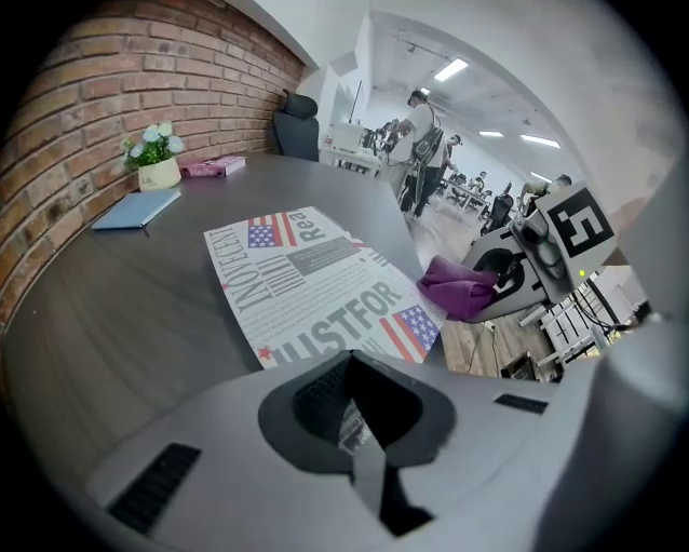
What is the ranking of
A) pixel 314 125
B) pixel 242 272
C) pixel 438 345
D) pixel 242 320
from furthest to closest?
1. pixel 314 125
2. pixel 438 345
3. pixel 242 272
4. pixel 242 320

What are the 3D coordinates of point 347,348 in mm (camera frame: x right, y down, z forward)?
(2, 54, 117)

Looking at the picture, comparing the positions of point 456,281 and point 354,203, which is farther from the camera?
point 354,203

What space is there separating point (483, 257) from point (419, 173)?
6.199 feet

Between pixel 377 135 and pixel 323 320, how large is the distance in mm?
3608

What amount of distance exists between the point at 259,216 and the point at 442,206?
4469 mm

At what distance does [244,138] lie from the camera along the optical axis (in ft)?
2.039

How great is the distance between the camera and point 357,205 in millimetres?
397

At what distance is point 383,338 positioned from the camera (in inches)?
5.03

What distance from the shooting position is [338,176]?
56.8 centimetres

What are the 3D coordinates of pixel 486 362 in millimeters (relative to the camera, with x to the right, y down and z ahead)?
(1189, 738, 1017)

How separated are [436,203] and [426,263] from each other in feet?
9.110

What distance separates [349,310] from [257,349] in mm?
78

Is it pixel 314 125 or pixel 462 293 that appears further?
pixel 314 125

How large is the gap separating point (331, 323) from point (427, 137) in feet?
6.457

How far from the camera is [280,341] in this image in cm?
10.8

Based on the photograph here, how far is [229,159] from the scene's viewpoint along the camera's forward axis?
1.369 ft

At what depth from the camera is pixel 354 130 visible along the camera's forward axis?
3.900 feet

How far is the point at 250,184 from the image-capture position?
0.361 m

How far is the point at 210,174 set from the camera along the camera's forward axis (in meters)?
0.360

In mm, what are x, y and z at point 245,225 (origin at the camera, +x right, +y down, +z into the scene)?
(-127, -65, 187)

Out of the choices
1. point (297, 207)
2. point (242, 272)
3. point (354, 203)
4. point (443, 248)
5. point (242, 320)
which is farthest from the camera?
point (443, 248)

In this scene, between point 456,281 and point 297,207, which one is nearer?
point 456,281
